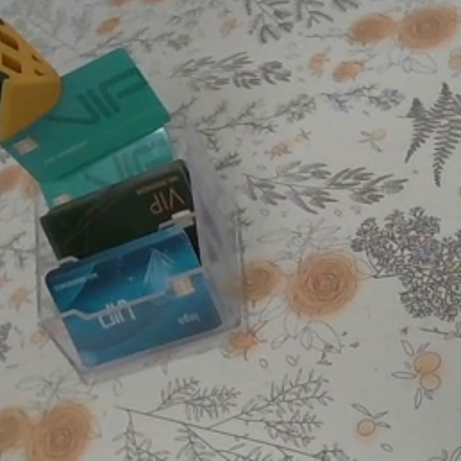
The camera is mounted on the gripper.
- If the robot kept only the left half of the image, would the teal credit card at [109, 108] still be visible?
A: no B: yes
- B
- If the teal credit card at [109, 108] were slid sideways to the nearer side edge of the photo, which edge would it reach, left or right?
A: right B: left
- B
